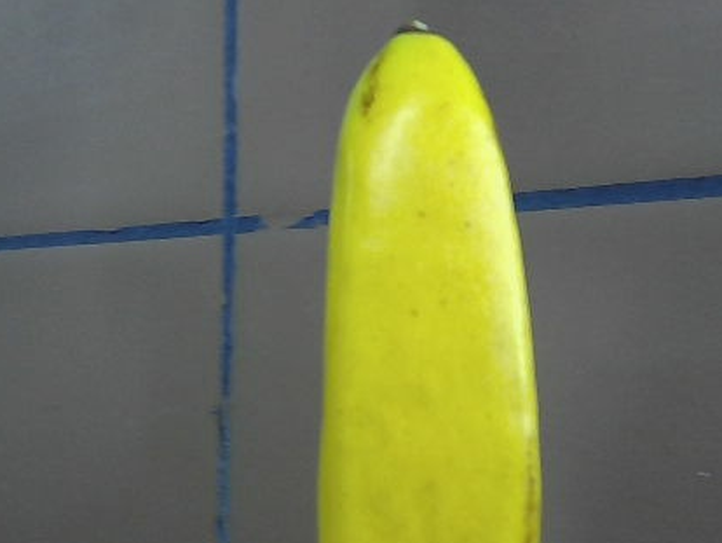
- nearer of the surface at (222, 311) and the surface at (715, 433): The surface at (715, 433)
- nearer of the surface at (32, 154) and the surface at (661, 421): The surface at (661, 421)
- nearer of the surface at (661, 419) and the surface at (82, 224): The surface at (661, 419)
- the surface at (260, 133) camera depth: 491 millimeters
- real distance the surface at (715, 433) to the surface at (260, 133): 298 millimeters
